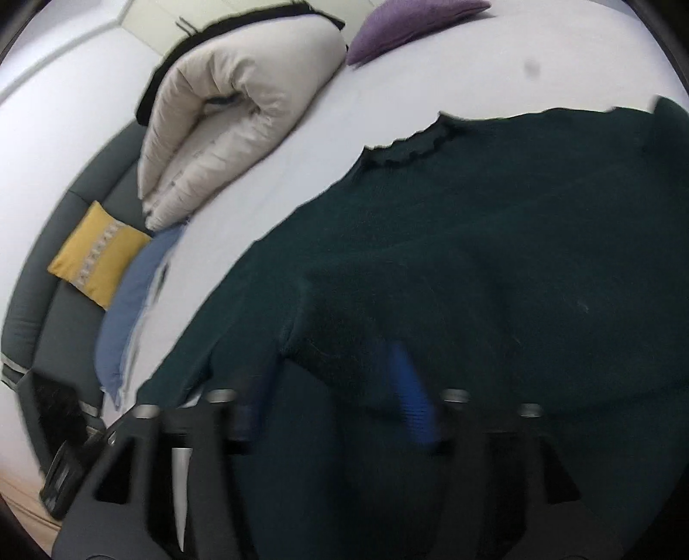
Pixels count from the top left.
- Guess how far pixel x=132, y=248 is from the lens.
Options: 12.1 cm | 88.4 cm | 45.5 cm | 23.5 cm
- 88.4 cm
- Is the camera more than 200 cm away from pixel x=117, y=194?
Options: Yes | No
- No
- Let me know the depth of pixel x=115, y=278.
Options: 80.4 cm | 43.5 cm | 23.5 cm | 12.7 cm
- 80.4 cm
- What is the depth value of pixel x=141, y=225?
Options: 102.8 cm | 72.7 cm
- 102.8 cm
